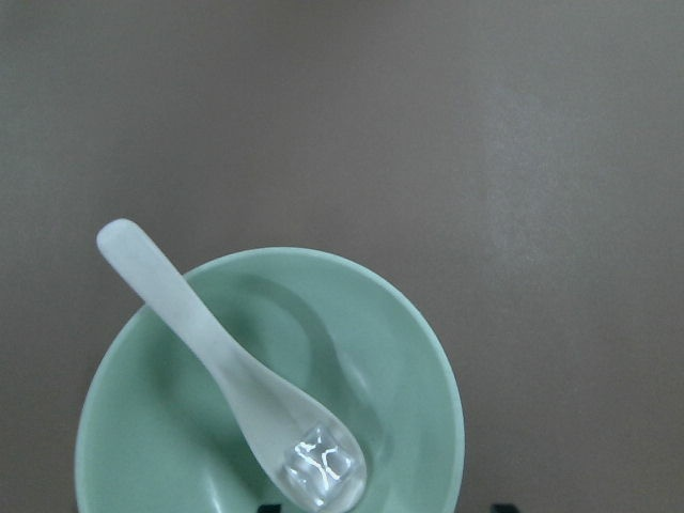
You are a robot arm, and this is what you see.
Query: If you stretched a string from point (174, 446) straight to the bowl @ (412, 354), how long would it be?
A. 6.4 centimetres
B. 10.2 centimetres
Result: B
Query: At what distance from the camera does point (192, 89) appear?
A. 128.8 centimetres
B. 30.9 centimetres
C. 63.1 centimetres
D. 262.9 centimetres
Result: B
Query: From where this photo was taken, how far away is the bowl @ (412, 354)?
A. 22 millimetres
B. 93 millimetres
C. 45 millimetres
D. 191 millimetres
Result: D
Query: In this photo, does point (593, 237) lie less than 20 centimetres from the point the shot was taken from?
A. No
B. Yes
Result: A
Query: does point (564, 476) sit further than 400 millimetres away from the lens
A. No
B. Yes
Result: A
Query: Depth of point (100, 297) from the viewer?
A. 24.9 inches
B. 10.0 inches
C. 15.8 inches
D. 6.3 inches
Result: B
